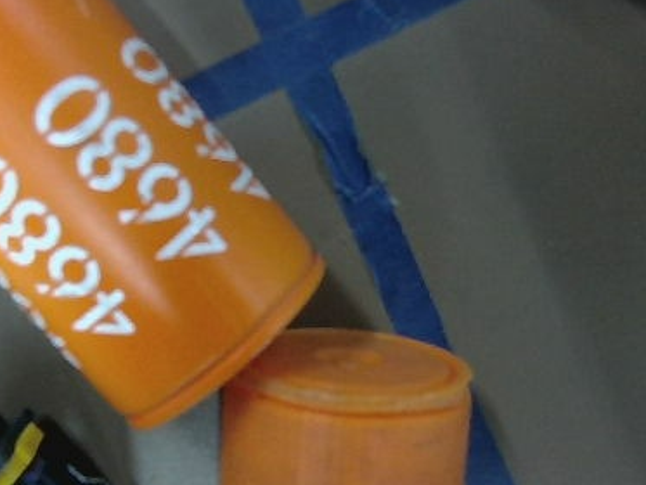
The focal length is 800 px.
Question: What distance separates pixel (144, 37) from the camera in centimeters?
Answer: 16.0 cm.

Question: which one closer to camera, pixel (187, 432) or pixel (407, 452)?
Answer: Pixel (407, 452).

Question: Where along the depth axis is pixel (511, 71), counting from the camera in centimeters?
Answer: 16.8 cm.

Question: Would you say pixel (262, 196) is behind pixel (419, 331), depth-wise, from the camera's view? True or false?
Answer: False.

Question: What's the distance from my viewpoint to pixel (312, 75) in centimeters?
Answer: 16.4 cm.

